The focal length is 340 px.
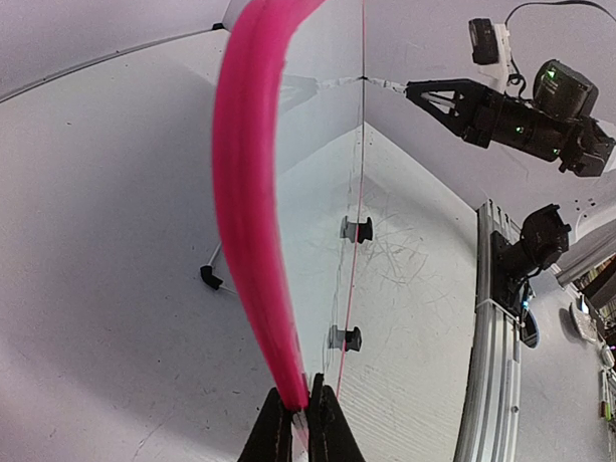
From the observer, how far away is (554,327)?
0.581 m

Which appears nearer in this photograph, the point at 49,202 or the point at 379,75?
the point at 49,202

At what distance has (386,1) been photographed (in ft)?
1.801

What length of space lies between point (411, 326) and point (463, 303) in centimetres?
13.4

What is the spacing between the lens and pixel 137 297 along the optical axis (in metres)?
0.271

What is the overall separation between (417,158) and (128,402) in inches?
26.26

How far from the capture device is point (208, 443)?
0.746 ft

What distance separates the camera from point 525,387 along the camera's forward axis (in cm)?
43.3

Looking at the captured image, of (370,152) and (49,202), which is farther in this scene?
(370,152)

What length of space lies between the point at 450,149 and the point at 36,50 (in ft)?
2.517

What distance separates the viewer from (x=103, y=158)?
1.092 ft

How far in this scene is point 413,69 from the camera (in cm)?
61.2

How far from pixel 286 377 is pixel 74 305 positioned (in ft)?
0.856

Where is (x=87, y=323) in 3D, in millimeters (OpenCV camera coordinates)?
(-181, 78, 235)

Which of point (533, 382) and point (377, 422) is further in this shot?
point (533, 382)

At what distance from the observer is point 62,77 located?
1.200 ft

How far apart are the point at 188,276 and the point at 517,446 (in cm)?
48.8

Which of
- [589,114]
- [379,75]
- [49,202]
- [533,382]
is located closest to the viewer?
[49,202]

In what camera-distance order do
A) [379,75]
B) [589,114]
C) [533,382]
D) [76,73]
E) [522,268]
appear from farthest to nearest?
[379,75]
[522,268]
[533,382]
[76,73]
[589,114]

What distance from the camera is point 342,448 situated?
62 millimetres

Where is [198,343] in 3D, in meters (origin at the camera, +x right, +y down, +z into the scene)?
(-0.094, 0.098, 0.275)

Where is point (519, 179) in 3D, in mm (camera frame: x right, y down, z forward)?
(460, -110, 643)

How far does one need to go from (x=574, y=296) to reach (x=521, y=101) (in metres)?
0.715
